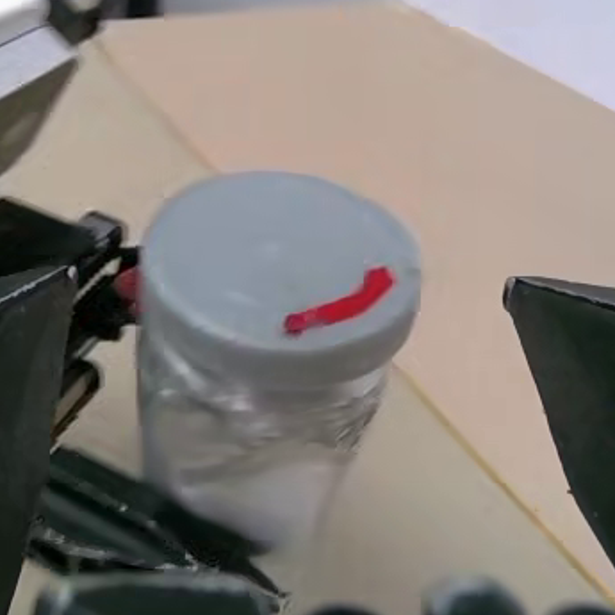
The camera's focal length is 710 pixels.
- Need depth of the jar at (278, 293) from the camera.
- About 4.6 inches
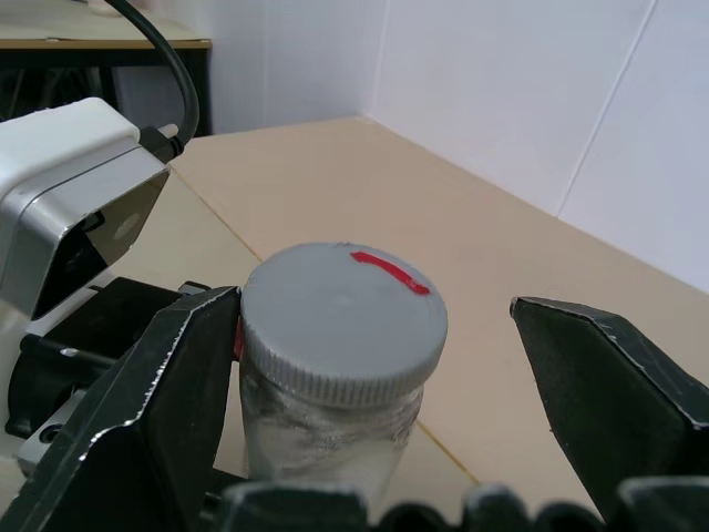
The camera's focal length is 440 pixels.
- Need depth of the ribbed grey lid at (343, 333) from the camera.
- About 3.4 inches
